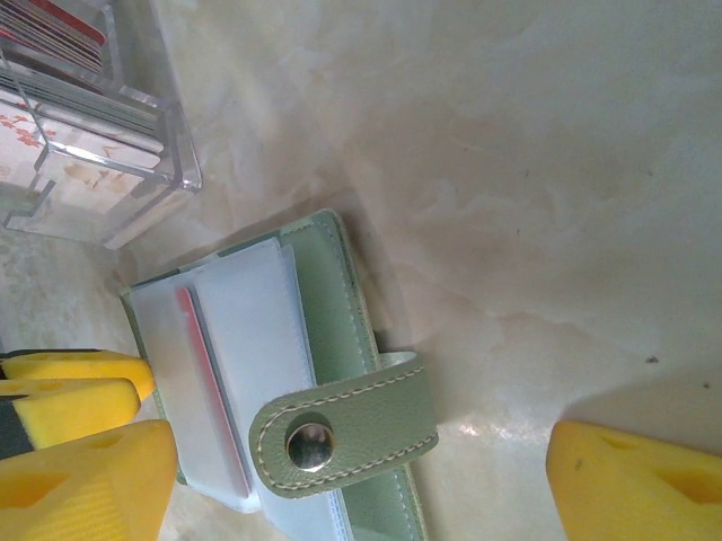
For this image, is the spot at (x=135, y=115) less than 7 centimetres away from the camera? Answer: no
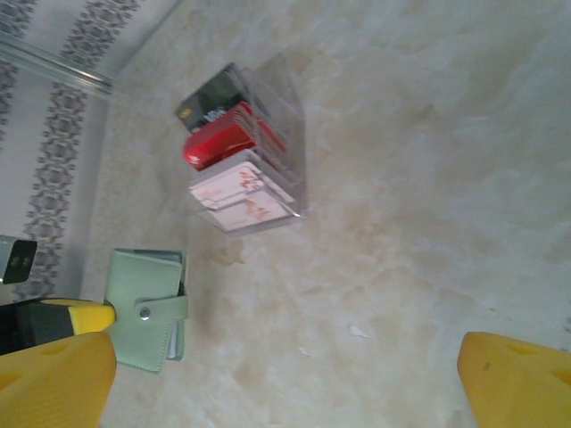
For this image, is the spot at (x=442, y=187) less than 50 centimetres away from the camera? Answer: yes
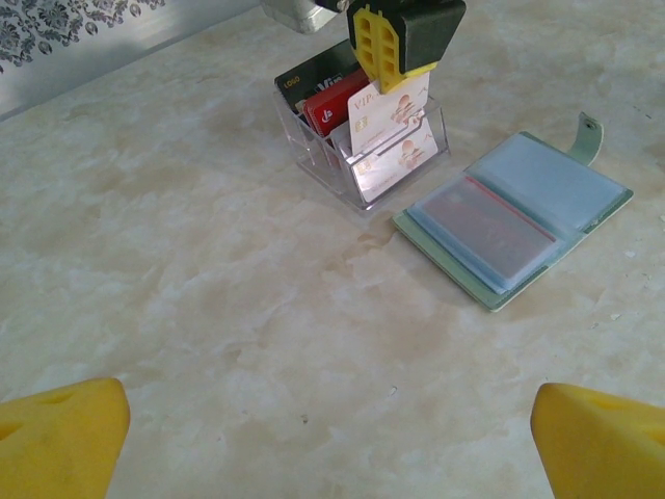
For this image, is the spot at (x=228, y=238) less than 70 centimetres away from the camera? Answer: yes
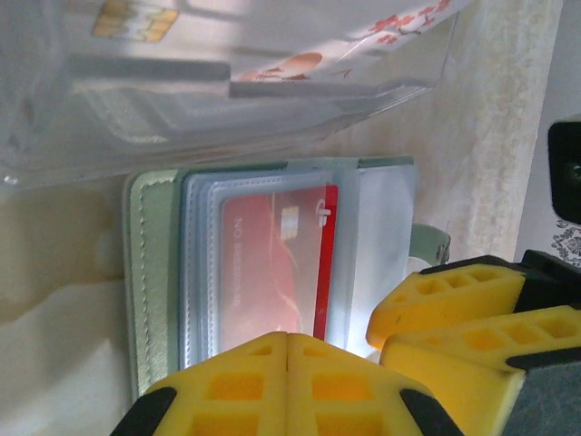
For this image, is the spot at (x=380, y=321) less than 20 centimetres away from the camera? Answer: yes
